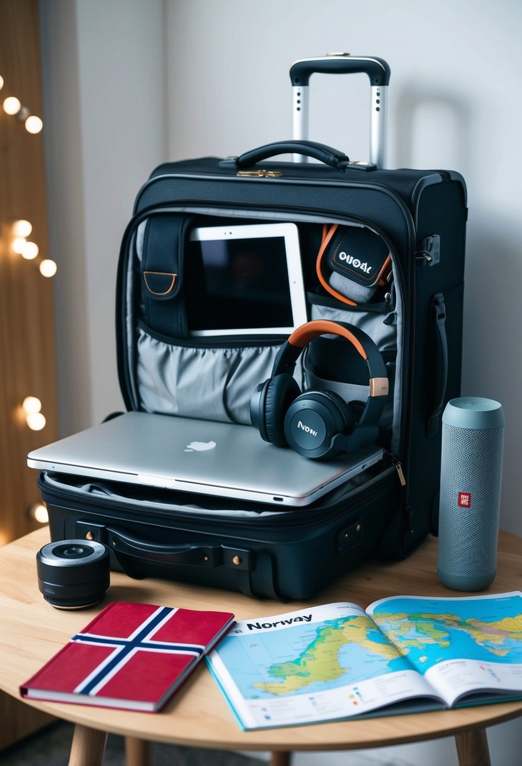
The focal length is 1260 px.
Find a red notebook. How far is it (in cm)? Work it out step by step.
Position in the image: (128, 656)
Opposite edges: (21, 693), (233, 621)
Apparent span = √((233 - 21)² + (693 - 621)²) = 224 px
True span ≈ 21.3 cm
Depth = focal length × true span / apparent span = 1260 × 21.3 / 224 = 119.8 cm
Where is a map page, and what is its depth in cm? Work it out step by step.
Position in the image: (311, 667)
Opposite edges: (209, 667), (414, 669)
Apparent span = √((414 - 209)² + (669 - 667)²) = 205 px
True span ≈ 19.4 cm
Depth = focal length × true span / apparent span = 1260 × 19.4 / 205 = 119.2 cm
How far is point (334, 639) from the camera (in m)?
1.239
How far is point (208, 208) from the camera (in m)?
1.490
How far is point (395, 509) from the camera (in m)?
1.434
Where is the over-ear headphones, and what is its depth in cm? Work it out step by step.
Position in the image: (318, 408)
Opposite edges: (270, 442), (376, 346)
Apparent span = √((376 - 270)² + (442 - 346)²) = 143 px
True span ≈ 15.5 cm
Depth = focal length × true span / apparent span = 1260 × 15.5 / 143 = 136.6 cm
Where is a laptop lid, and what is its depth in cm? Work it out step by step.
Position in the image: (199, 458)
Opposite edges: (31, 452), (376, 461)
Apparent span = √((376 - 31)² + (461 - 452)²) = 345 px
True span ≈ 38.0 cm
Depth = focal length × true span / apparent span = 1260 × 38.0 / 345 = 138.8 cm
